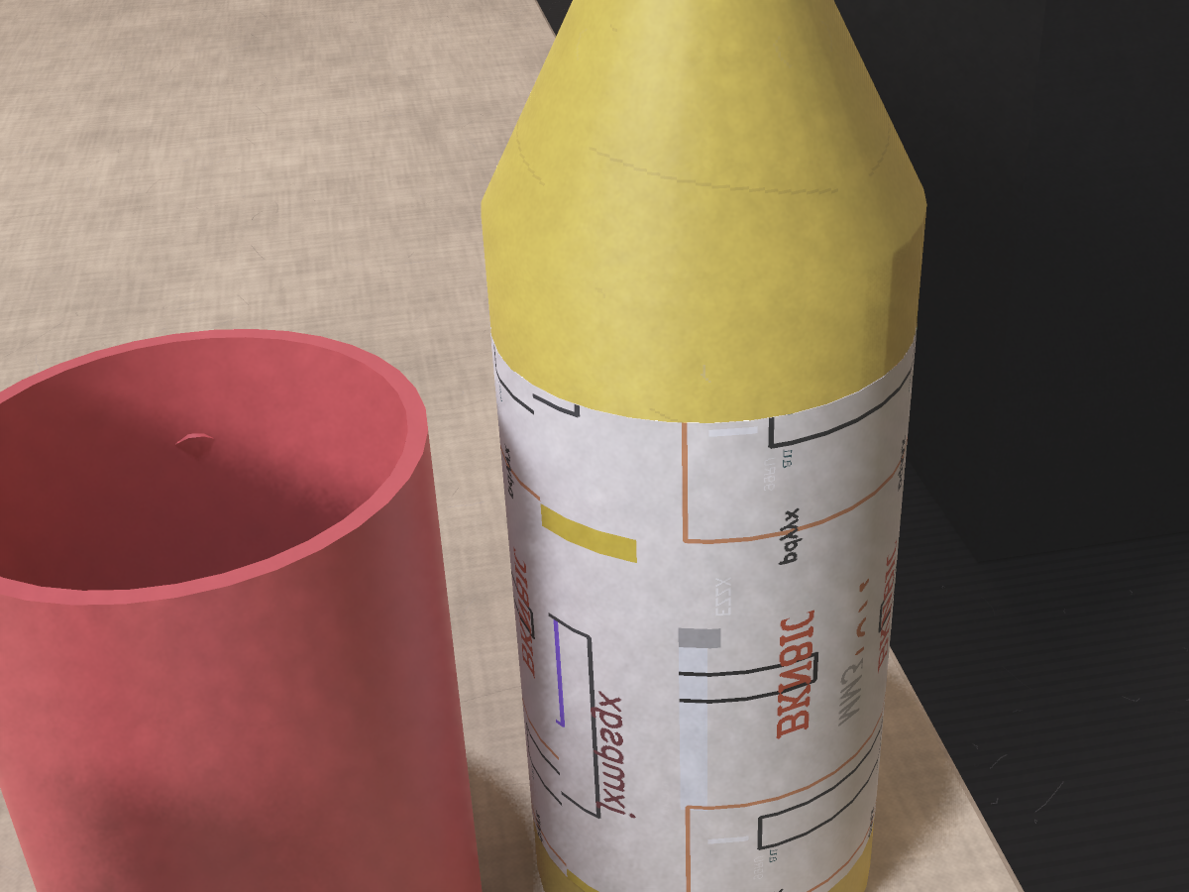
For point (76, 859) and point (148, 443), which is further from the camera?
point (148, 443)

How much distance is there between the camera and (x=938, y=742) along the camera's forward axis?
323 millimetres

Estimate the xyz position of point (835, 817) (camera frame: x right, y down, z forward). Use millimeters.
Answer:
(42, 65, 261)

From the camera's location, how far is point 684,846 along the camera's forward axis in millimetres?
254

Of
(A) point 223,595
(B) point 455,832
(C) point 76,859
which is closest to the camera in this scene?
(A) point 223,595

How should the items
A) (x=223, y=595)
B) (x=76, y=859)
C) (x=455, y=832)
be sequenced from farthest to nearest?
(x=455, y=832)
(x=76, y=859)
(x=223, y=595)

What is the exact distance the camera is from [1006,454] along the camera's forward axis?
1.396 meters

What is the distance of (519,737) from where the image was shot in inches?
12.94

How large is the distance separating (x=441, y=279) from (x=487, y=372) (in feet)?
0.234

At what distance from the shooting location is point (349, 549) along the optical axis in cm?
20.1

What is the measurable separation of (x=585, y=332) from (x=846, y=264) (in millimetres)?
37

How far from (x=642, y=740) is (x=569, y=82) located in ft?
0.348

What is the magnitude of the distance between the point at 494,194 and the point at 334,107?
0.495 m

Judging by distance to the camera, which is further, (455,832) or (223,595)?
(455,832)

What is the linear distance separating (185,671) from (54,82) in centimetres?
61.7

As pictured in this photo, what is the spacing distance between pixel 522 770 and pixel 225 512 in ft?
0.307

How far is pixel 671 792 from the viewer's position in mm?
247

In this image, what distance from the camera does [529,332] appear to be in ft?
0.703

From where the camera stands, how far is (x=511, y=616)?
36.5 cm

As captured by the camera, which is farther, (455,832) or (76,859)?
(455,832)

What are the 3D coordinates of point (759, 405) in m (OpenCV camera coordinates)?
(0.023, -0.006, 0.207)

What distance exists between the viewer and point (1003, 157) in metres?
1.282

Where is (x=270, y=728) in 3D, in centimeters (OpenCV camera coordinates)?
(-4.5, 3.9, 20.5)
